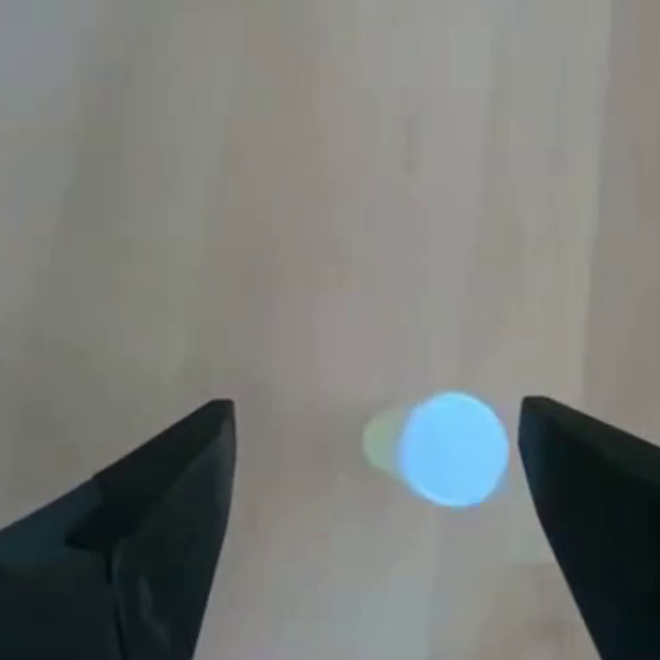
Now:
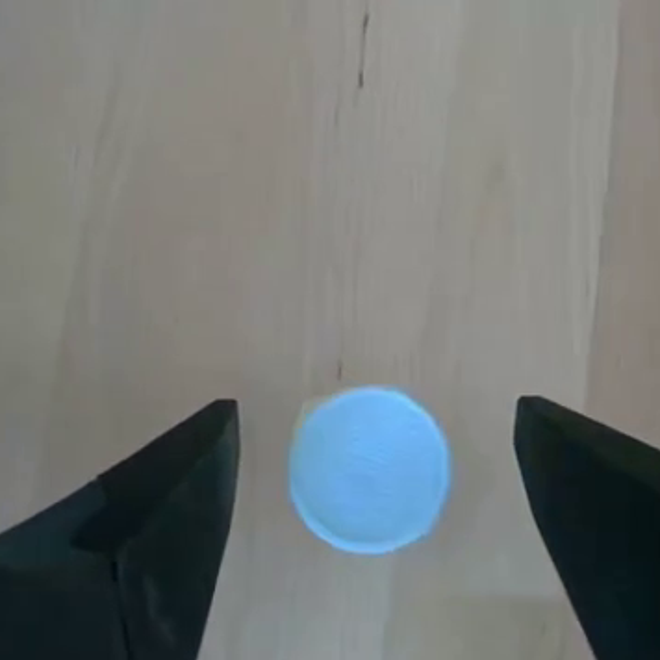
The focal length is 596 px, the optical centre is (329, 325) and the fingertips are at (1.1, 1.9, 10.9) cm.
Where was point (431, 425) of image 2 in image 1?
[496, 421]
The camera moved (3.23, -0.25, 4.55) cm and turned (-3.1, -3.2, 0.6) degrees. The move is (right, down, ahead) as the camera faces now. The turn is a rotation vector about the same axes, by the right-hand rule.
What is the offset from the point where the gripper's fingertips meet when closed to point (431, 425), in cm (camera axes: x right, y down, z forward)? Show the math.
Match in image 1: (496, 421)
Lens distortion: small
Corrected for the turn = (496, 421) rotated by (3.1, 3.2, -0.6) degrees = (532, 388)
Parallax in x = 532 - 431 = 101 px
Pixels from centre = 532 - 329 = 203 px
Depth = (focal length * move right - pixels from centre * move ahead) / parallax = (596 * 3.23 - 203 * 4.55) / 101 = (1925.08 - 923.65) / 101 = 1001.43 / 101 = 9.9 cm
Right of the camera = (x - centre x) * depth / focal length = (431 - 329) * 9.9 / 596 = 1.7 cm
Down from the camera = (y - centre y) * depth / focal length = (425 - 325) * 9.9 / 596 = 1.7 cm
Offset = (right, down, depth) - fingertips = (1.7, 1.7, 9.9) - (1.1, 1.9, 10.9) = (0.6, -0.2, -1.0) cm
Between the fingers? yes
